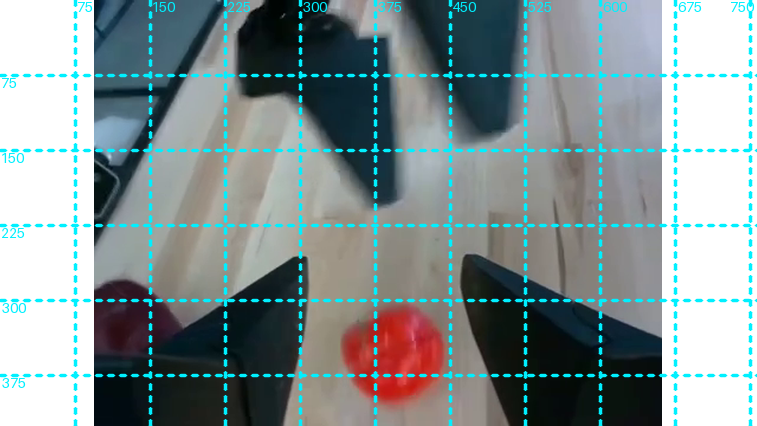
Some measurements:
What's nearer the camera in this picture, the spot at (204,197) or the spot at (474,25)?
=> spot at (474,25)
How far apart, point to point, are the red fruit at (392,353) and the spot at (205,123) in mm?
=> 299
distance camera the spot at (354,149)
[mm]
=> 136
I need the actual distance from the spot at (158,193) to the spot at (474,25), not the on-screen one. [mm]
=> 338
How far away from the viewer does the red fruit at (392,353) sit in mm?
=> 190
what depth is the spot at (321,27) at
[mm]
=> 149
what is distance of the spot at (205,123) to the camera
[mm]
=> 372
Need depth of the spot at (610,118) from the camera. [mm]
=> 305
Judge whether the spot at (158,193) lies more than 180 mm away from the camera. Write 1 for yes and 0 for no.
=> 1
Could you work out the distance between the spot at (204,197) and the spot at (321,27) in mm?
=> 224
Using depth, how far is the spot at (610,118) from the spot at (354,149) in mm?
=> 257
